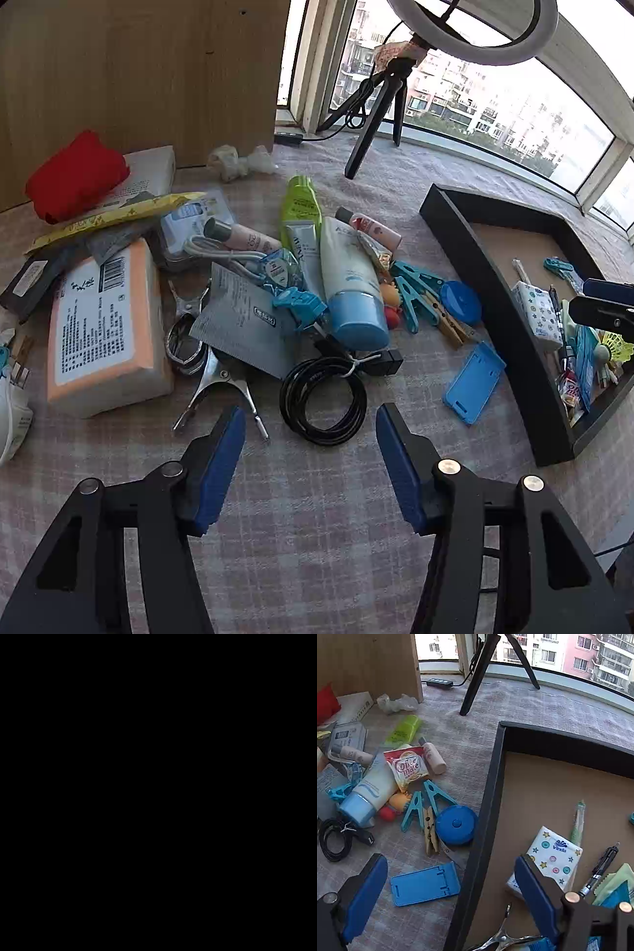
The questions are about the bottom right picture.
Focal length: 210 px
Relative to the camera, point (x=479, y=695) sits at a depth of 377 millimetres.
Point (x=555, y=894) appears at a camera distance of 75 millimetres.
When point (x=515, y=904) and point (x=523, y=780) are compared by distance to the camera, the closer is point (x=515, y=904).
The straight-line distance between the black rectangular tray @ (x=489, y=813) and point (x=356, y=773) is 197 millimetres.
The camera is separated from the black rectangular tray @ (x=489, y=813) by 198 millimetres.
